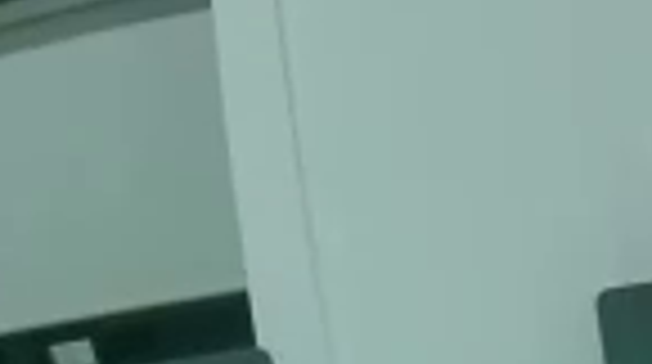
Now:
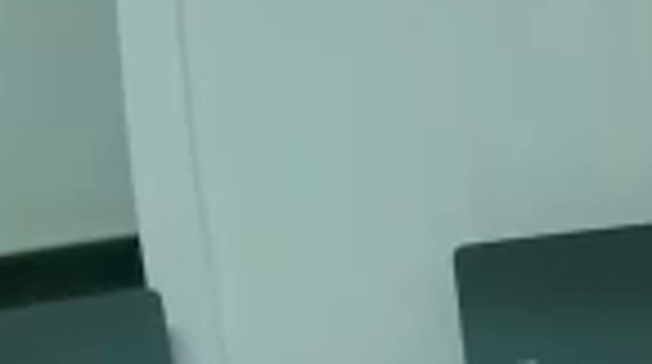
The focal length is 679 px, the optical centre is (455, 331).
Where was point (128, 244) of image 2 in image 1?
[237, 301]
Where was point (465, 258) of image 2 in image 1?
[609, 304]
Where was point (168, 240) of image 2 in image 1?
[279, 295]
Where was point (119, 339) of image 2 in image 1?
out of view
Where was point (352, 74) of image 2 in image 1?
[473, 106]
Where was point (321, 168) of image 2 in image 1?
[443, 210]
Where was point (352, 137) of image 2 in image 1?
[476, 174]
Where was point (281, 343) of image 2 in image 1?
out of view
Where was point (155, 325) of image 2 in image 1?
out of view
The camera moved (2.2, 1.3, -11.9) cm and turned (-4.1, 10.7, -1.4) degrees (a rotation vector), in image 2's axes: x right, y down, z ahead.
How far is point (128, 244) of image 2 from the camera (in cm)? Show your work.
In image 1: (237, 301)
Lens distortion: too large to triangulate
Estimated depth ≈ 115.8 cm
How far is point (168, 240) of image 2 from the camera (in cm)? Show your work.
In image 1: (279, 295)
Lens distortion: too large to triangulate
Estimated depth ≈ 100.4 cm
